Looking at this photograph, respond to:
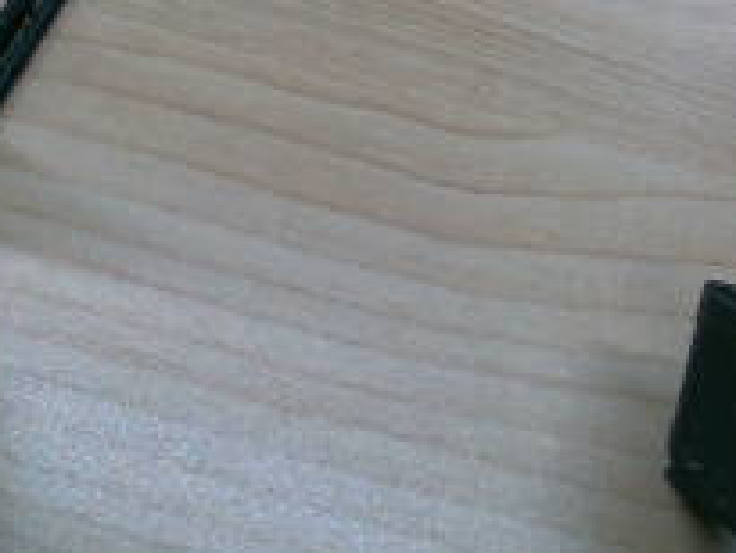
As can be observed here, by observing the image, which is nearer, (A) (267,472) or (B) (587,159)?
(A) (267,472)

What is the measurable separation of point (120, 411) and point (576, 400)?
5.8 centimetres

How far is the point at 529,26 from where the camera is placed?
0.133 meters

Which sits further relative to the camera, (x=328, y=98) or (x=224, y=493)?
(x=328, y=98)

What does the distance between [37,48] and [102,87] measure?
1.4cm

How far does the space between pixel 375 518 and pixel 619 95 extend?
0.249ft

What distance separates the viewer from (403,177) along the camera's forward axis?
11.7cm

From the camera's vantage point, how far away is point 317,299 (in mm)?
106

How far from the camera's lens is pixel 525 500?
0.099 meters

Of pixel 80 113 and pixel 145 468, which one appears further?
pixel 80 113

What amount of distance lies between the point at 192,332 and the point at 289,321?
0.043ft

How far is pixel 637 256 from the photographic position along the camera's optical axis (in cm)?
11.6

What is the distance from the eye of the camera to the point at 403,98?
123mm

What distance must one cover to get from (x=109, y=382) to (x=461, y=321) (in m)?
0.047

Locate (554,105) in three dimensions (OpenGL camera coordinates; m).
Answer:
(0.028, 0.026, -0.126)

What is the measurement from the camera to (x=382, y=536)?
0.094 metres

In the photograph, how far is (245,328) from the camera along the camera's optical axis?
0.338 feet

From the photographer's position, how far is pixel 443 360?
10.5 centimetres

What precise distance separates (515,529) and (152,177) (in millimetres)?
67

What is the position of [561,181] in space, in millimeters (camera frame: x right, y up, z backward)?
(27, 14, -120)

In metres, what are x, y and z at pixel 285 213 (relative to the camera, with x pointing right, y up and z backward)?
(-0.012, 0.009, -0.111)
